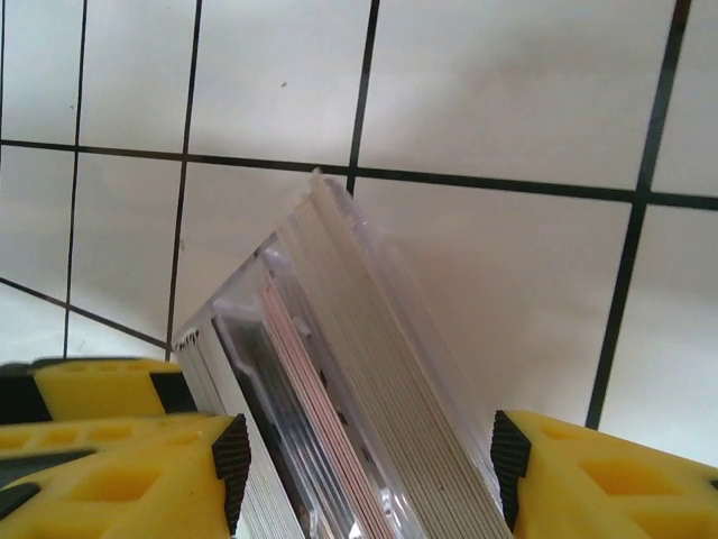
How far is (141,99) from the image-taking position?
239mm

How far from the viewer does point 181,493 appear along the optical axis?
6.4 cm

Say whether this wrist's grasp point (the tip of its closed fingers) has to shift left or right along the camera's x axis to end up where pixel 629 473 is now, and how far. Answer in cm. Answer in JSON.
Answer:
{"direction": "right", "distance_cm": 4.1}

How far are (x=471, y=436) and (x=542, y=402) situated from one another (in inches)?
1.09

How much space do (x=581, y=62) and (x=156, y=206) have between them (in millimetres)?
206

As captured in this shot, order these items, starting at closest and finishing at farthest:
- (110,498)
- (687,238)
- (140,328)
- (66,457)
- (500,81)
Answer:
(110,498) < (66,457) < (687,238) < (500,81) < (140,328)

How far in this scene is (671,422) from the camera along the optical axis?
5.04 inches

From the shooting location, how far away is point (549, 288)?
0.469ft

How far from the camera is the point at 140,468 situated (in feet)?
0.231

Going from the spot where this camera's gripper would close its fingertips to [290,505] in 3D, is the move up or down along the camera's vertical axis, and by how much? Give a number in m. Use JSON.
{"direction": "down", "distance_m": 0.030}

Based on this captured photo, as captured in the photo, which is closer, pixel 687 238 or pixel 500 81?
pixel 687 238

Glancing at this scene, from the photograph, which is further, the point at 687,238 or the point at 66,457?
the point at 687,238

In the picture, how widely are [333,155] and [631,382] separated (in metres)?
0.132

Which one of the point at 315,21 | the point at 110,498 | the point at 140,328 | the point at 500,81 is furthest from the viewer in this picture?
the point at 140,328

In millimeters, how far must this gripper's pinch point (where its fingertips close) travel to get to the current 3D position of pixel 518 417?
31

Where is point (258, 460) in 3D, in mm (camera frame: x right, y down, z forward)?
(-29, 54, 127)

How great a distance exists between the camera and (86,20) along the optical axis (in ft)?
0.854

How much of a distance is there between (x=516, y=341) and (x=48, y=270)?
0.983 feet

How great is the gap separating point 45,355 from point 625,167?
0.351 m

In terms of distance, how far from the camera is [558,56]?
138 millimetres

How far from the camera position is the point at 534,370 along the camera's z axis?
0.146 m

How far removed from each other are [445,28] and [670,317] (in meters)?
0.119

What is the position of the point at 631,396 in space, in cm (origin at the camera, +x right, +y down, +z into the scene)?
(8.2, 3.7, 13.3)

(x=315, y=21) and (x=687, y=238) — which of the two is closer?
(x=687, y=238)

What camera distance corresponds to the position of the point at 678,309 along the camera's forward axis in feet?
0.414

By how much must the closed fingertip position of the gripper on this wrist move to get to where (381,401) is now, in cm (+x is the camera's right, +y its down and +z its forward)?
(0.4, -0.3, 1.5)

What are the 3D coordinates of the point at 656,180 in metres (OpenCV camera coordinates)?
(0.087, -0.027, 0.127)
